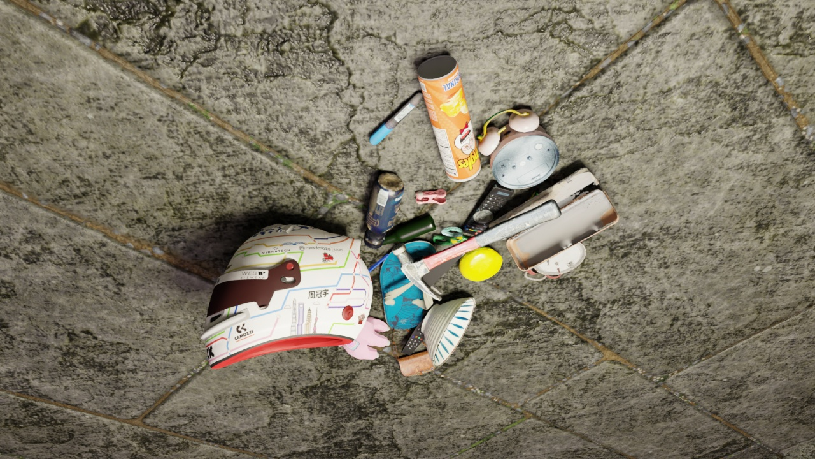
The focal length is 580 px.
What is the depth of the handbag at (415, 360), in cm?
144.7
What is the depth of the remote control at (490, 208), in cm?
113.1
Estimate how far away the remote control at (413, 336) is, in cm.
139.8
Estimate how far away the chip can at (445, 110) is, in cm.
94.8
